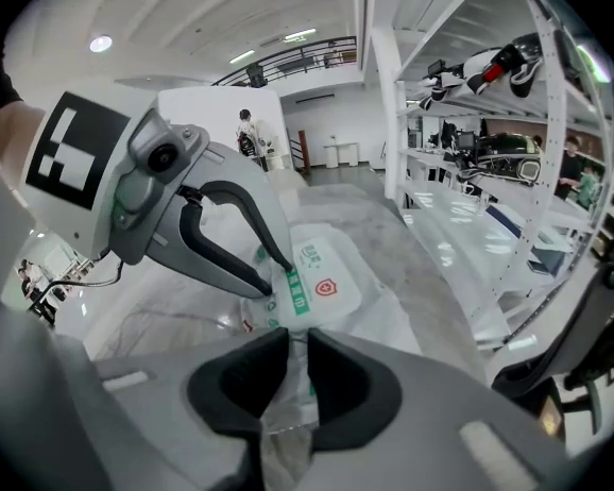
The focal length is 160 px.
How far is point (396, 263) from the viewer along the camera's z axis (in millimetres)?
193

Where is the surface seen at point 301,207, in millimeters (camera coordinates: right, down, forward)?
(-15, -100, 416)

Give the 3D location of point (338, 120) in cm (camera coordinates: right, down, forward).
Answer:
(101.5, -391.7, 428.1)

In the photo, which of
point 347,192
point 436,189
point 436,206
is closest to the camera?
point 347,192

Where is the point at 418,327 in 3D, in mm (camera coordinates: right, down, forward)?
(102, 74, 120)

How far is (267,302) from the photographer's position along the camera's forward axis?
0.137 m

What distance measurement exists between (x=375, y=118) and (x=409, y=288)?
592.6cm

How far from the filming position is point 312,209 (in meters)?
0.392

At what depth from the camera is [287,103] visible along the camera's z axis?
4.089 metres

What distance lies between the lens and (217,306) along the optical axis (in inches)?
7.25

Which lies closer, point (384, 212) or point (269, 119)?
point (384, 212)

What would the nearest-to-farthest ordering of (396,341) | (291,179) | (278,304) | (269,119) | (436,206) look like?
(396,341) < (278,304) < (291,179) < (436,206) < (269,119)

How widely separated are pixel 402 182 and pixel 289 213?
217.5cm

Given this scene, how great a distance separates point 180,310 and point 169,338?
0.045 m

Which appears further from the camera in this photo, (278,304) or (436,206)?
(436,206)

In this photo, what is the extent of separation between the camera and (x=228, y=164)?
0.332ft

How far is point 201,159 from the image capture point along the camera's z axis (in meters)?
0.091

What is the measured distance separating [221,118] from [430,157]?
4127mm

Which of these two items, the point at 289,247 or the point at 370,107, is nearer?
the point at 289,247

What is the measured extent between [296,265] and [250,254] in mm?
149

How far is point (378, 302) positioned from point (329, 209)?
0.287 meters

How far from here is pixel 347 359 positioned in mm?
64

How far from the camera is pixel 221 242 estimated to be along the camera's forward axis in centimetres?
32.5
